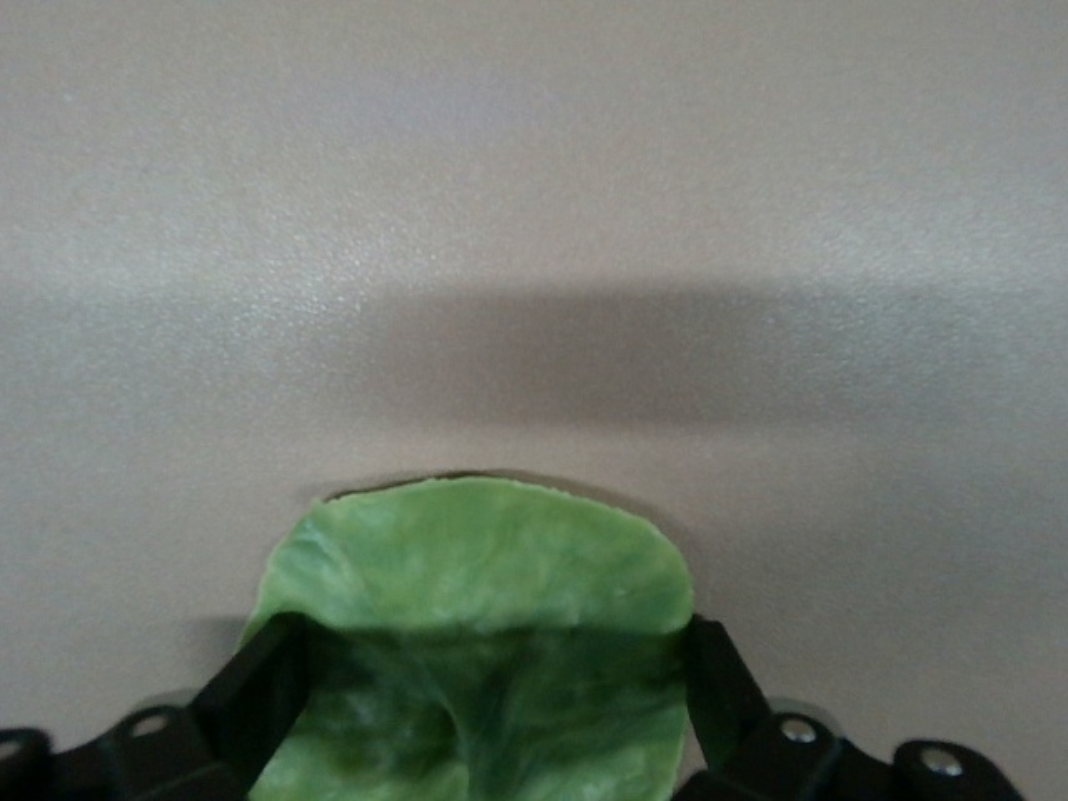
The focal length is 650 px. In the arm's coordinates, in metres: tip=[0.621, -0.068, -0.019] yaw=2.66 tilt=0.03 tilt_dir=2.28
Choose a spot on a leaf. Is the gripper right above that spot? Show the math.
Leaf: at (476, 576)
Where the gripper would land: (498, 652)
Offset right in the image ≈ -0.003 m
Offset up in the image ≈ 0.028 m
Image right, in the arm's axes = (cos(yaw), sin(yaw)) = (cos(2.66), sin(2.66)) = (-0.886, 0.463)
Image up, in the arm's axes = (-sin(yaw), cos(yaw)) = (-0.463, -0.886)
Move = offset right * image right + offset up * image up = -0.003 * (-0.886, 0.463) + 0.028 * (-0.463, -0.886) = (-0.010, -0.026) m
New position = tip + move = (0.621, -0.068) + (-0.010, -0.026) = (0.611, -0.094) m
Distance to move = sqrt((-0.010)^2 + (-0.026)^2) = 0.028 m
Lined up (within 0.02 m)? 0.028 >= 0.02, so no
